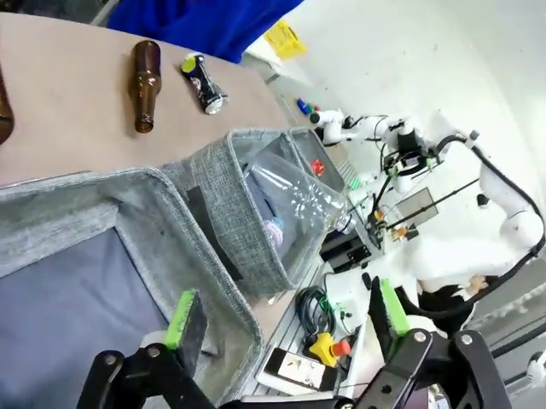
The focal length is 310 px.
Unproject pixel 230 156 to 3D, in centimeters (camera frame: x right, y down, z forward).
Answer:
(-4.9, -6.1, 35.1)

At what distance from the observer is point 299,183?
0.57 metres

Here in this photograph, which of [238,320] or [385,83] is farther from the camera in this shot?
[385,83]

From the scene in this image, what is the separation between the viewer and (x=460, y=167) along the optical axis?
2.67 m

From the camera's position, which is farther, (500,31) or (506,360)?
(506,360)

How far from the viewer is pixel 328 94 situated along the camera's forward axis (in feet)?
9.75

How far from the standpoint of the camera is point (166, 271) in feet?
1.08

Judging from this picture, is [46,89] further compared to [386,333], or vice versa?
[46,89]

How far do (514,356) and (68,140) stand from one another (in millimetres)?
3410

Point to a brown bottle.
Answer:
(143, 85)

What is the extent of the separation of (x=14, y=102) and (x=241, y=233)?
0.32 metres

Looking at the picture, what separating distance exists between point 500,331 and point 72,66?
11.740 ft

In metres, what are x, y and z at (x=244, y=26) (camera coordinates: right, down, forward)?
(-0.085, -0.543, 0.810)

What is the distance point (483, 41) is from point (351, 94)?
1.46 m

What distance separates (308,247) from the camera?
517 millimetres

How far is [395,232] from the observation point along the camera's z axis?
7.211 ft

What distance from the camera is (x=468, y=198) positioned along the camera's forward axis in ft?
8.90

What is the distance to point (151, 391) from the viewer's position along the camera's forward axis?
0.293ft
